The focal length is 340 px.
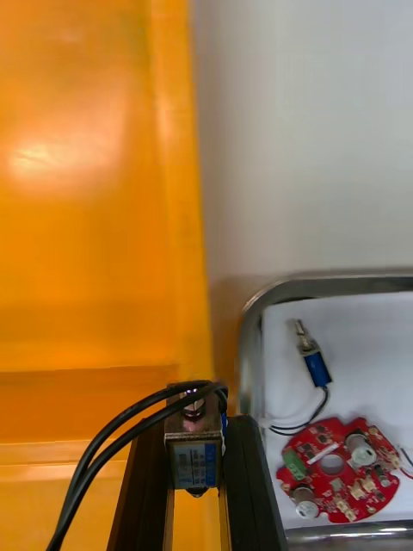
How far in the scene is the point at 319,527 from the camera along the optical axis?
0.289 metres

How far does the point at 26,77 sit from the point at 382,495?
0.386 m

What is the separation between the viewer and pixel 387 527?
287mm

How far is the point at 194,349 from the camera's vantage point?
172 millimetres

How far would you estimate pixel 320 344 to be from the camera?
0.243 meters

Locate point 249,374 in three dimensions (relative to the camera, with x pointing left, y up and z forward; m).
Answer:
(-0.036, -0.076, 0.237)

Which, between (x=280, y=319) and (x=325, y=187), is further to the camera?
(x=280, y=319)

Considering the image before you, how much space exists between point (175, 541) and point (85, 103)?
359 mm

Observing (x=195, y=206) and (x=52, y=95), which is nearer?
(x=195, y=206)

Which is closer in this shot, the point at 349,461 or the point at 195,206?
the point at 195,206

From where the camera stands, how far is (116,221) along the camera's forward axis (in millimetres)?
221

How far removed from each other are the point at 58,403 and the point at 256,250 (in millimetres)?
164

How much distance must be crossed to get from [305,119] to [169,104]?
10.3 cm

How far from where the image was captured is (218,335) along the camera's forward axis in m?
0.242

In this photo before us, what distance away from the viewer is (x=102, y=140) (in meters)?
0.207

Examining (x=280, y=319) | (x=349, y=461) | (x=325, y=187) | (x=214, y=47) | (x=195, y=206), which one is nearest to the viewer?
(x=195, y=206)

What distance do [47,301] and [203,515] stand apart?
17.1 cm

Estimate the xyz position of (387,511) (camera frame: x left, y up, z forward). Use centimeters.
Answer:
(-16.2, -20.9, 28.6)

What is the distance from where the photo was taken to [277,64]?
0.646ft

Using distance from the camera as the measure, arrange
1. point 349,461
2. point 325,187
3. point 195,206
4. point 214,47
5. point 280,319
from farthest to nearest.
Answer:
point 349,461 > point 280,319 > point 325,187 > point 214,47 > point 195,206

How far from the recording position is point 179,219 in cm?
15.4

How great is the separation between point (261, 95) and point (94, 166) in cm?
11.1

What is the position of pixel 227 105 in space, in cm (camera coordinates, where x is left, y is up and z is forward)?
(-1.8, 9.8, 20.3)
